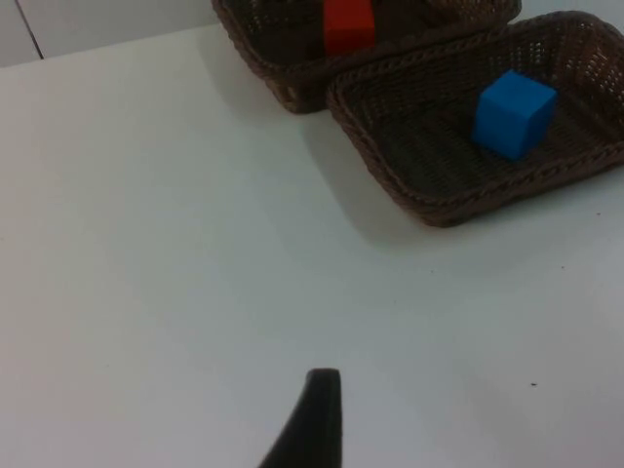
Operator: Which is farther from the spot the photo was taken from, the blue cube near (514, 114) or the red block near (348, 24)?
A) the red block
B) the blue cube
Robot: A
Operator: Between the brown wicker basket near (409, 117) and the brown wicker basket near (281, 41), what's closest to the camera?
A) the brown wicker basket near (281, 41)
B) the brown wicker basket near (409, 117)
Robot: B
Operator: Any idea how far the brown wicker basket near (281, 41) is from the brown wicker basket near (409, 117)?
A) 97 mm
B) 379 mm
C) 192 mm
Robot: C
